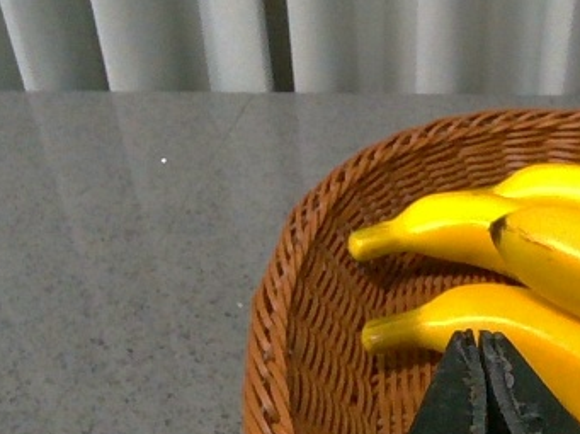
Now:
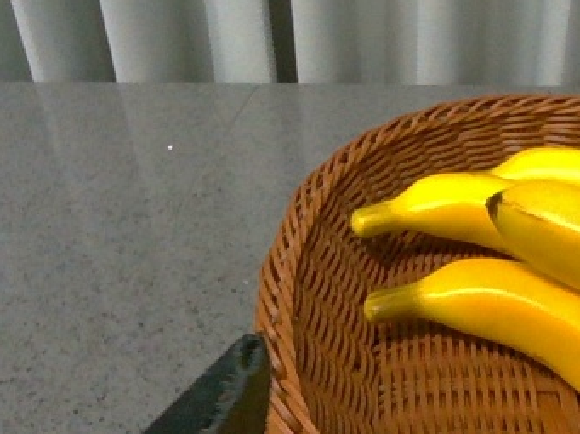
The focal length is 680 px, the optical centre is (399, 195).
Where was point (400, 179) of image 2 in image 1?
[399, 197]
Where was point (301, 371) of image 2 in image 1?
[295, 412]
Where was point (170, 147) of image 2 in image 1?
[164, 160]
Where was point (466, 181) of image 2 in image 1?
[468, 200]
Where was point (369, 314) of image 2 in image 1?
[367, 343]
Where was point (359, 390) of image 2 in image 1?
[357, 425]
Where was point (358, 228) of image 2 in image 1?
[355, 252]
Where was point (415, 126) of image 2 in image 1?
[415, 143]
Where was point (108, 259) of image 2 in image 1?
[97, 280]
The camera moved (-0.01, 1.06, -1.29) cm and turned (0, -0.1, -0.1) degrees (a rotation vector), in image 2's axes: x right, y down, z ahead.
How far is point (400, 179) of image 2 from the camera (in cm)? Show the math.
Same point in image 1: (399, 197)
Lens distortion: small
Corrected for the turn = (399, 197) rotated by (0, 0.1, 0.1) degrees = (400, 197)
Parallax in y = 197 - 179 = 18 px
Pixels from centre = 197 - 195 = 2 px
Depth = (focal length * move down - pixels from centre * move ahead) / parallax = (680 * 1.06 - 2 * (-1.29)) / 18 = (720.8 - (-2.58)) / 18 = 723.38 / 18 = 40.2 cm
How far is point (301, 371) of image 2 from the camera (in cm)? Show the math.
Same point in image 1: (295, 412)
Lens distortion: small
Corrected for the turn = (295, 412) rotated by (0, 0.1, 0.1) degrees = (296, 412)
Parallax in y = 412 - 371 = 41 px
Pixels from centre = 412 - 195 = 217 px
Depth = (focal length * move down - pixels from centre * move ahead) / parallax = (680 * 1.06 - 217 * (-1.29)) / 41 = (720.8 - (-279.93)) / 41 = 1000.73 / 41 = 24.4 cm
